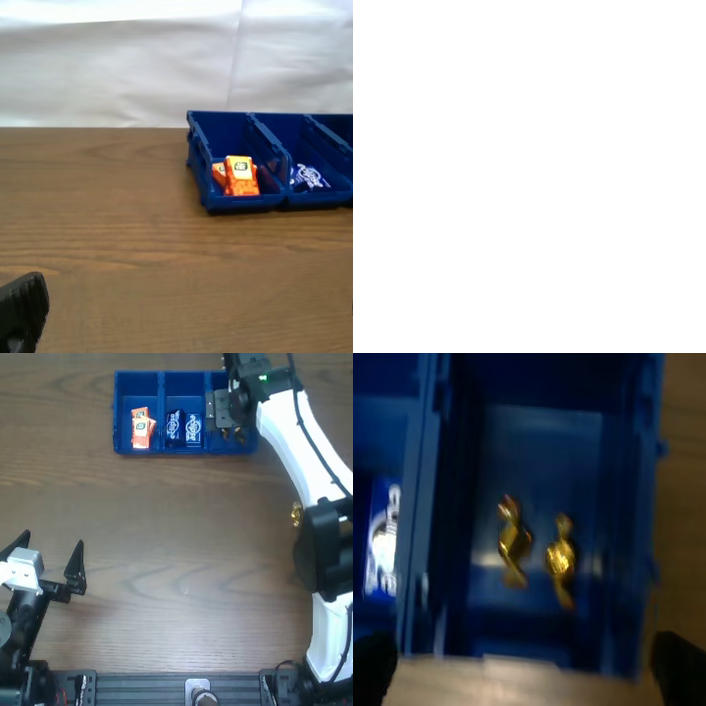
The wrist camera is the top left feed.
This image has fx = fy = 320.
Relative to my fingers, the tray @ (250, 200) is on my right.
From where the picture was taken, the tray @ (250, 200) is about 38.8 cm away.
